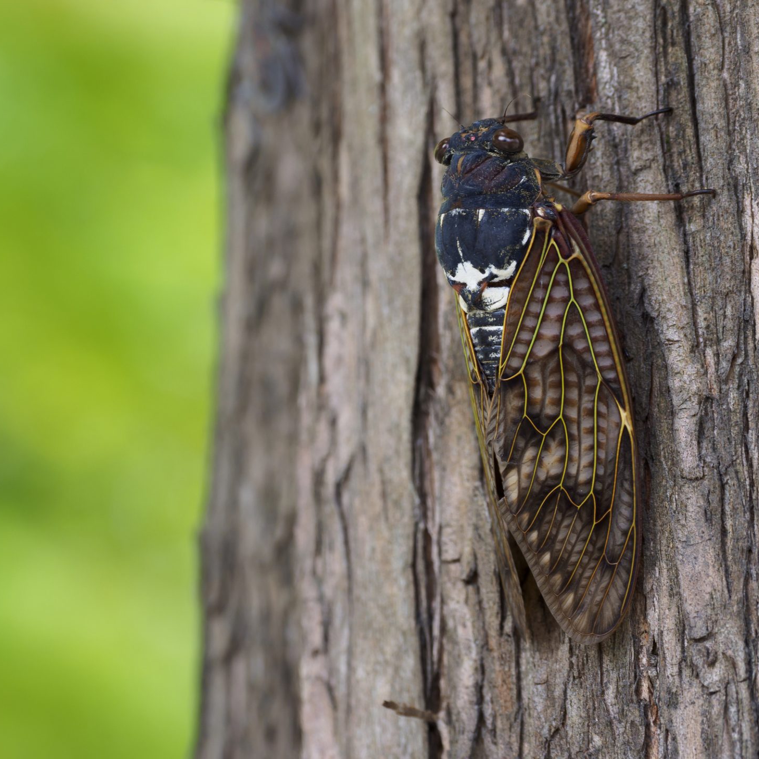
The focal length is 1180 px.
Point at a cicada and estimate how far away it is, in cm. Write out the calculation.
Position in the image: (545, 371)
Endpoints: (505, 116), (590, 639)
Size in the image = √((590 - 505)² + (639 - 116)²) = 530 px
Real size ≈ 5.9 cm
Distance from the camera = focal length × real size / size in the image = 1180 × 5.9 / 530 = 13.1 cm
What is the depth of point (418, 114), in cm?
15.2
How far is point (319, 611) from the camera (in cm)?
16.1
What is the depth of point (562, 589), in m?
0.125
